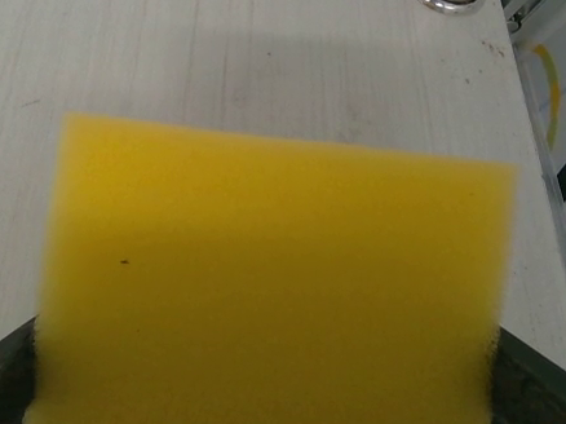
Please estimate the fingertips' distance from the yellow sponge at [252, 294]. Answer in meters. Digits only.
0.015
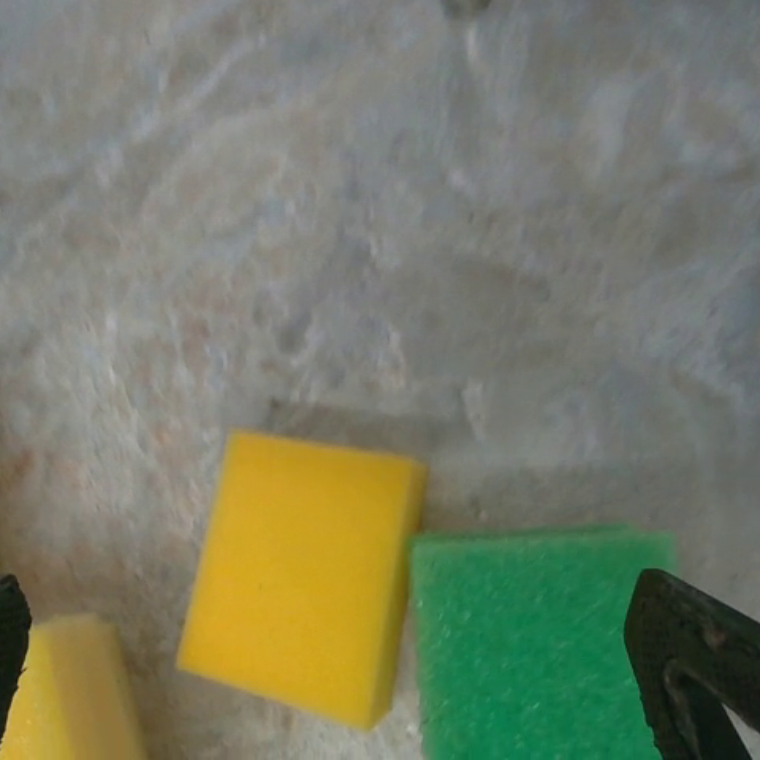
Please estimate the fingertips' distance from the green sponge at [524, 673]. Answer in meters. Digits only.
0.094
